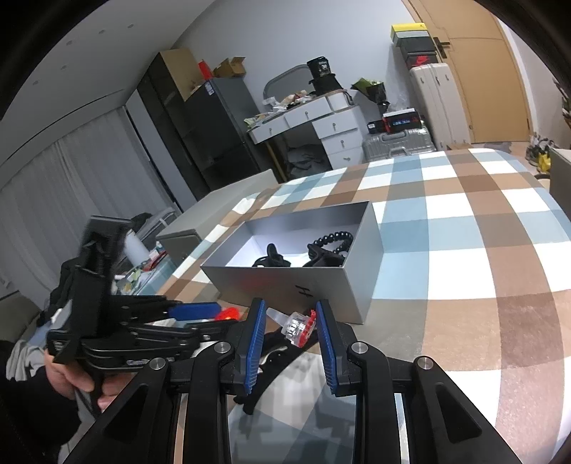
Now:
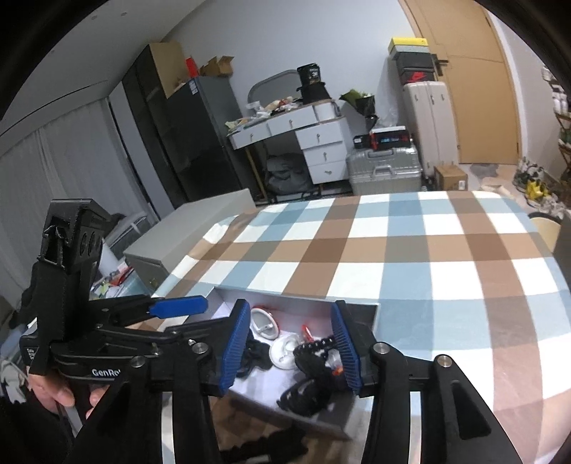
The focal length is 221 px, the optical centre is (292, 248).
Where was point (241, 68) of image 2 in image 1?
[253, 67]
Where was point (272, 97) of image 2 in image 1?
[286, 91]
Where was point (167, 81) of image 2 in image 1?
[183, 85]
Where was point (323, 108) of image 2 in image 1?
[335, 98]
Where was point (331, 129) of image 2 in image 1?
[345, 117]
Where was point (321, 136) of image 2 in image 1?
[337, 125]
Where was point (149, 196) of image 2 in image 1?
[174, 196]
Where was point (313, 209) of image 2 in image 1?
[329, 177]
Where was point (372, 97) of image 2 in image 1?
[381, 84]
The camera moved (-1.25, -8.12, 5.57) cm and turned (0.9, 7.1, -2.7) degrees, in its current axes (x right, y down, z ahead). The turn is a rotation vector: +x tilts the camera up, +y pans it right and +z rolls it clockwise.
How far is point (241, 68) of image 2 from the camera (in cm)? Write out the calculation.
In image 1: (253, 67)
Lens distortion: too large to triangulate
Estimated depth ≈ 163.5 cm
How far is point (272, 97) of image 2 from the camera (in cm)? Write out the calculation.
In image 1: (286, 91)
Lens distortion: too large to triangulate
Estimated depth ≈ 169.8 cm
